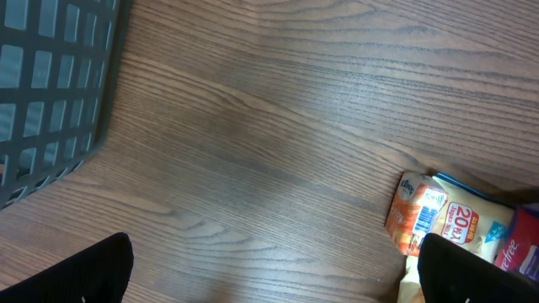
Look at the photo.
1. In the wrist-mounted camera's picture, how far above or below the tool's aim does the packet at pixel [517, 259] appear? Reply in plain English.
It's 126 millimetres down.
2. The packet at pixel [517, 259] is on the left or the right of the end effector? Reply in plain English.
Easy: right.
3. If we only count the gripper's forward direction, how far is the packet at pixel [517, 259] from the fingertips? Reply in plain English.
About 110 millimetres.
